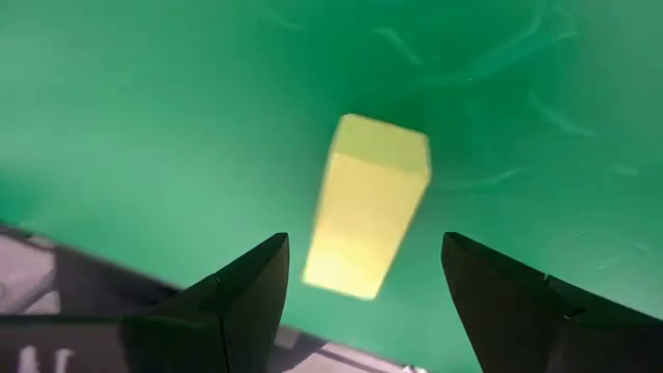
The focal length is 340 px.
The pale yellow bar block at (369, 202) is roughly 3 cm across.
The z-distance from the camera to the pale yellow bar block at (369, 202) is 11 cm.
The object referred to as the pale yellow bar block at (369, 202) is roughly 7 cm long.
